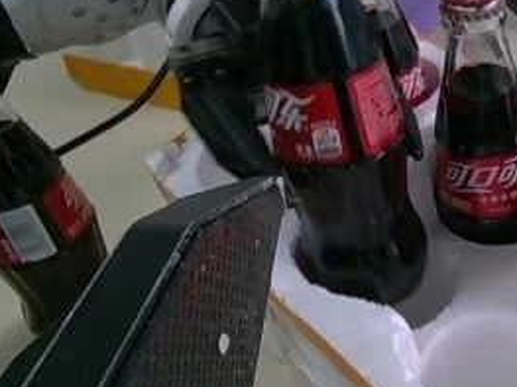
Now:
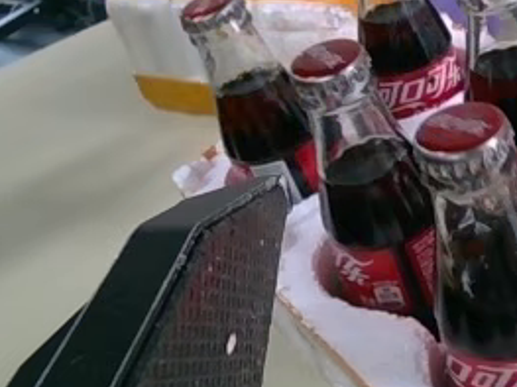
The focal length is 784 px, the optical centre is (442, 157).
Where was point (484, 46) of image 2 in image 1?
[458, 64]
